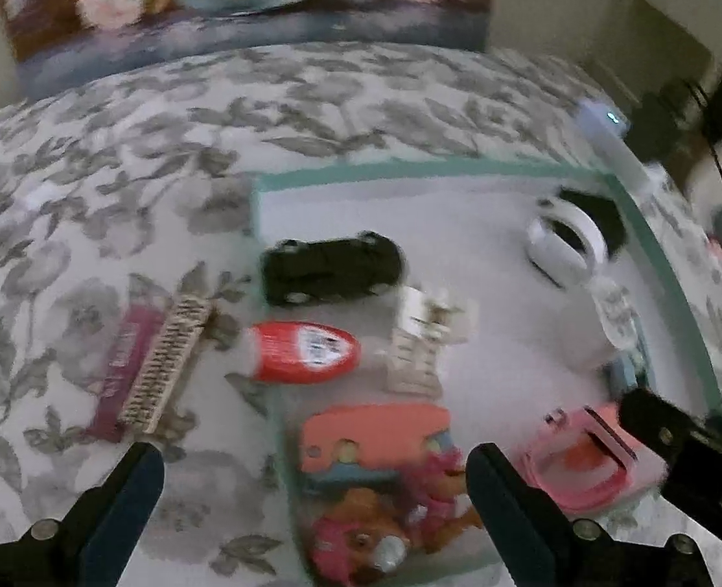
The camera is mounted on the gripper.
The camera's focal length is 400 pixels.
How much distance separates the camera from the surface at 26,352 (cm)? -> Around 19cm.
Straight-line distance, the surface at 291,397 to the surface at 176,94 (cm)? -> Roughly 32cm in a straight line.
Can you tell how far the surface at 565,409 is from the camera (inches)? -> Estimated at 8in.
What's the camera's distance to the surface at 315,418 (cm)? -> The camera is 17cm from the surface at 315,418.
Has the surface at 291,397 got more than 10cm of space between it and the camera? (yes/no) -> yes
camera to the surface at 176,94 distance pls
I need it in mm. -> Around 333mm.
